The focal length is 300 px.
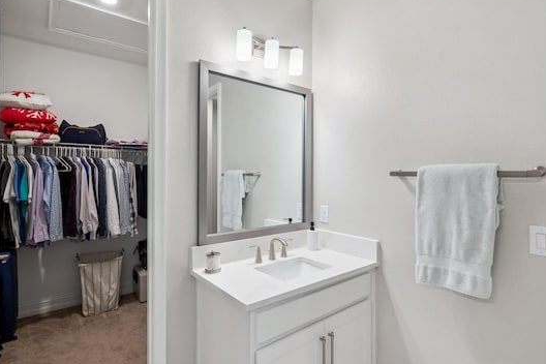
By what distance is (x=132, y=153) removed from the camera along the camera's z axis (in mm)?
3117

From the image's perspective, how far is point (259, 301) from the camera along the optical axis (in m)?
1.21

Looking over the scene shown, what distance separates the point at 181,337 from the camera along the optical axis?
155 centimetres

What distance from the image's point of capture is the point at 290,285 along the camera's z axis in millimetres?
1358

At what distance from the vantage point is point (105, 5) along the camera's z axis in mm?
2211

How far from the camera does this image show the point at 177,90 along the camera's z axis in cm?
151

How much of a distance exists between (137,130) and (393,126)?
2740 millimetres

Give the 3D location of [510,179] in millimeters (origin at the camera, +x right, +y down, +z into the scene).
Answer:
(999, -13, 1314)

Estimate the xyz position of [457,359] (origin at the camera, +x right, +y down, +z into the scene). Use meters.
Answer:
(0.86, 0.83, 1.47)

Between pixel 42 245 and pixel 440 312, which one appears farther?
pixel 42 245

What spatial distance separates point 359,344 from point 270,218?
854mm

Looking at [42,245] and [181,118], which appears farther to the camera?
[42,245]

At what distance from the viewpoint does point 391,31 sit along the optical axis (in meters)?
1.68

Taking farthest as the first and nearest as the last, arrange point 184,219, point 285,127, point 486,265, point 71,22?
point 71,22
point 285,127
point 184,219
point 486,265

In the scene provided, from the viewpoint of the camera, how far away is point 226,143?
5.78ft

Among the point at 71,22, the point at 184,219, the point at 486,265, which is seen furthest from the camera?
the point at 71,22

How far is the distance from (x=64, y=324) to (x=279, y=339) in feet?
7.54

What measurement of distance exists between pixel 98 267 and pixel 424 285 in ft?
8.91

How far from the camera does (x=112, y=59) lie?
3127 millimetres

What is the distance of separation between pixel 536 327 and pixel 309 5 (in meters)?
2.16

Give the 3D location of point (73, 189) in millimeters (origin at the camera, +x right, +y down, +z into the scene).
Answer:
(-1699, 64, 2522)

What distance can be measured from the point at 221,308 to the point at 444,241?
3.50 feet

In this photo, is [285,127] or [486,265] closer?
[486,265]
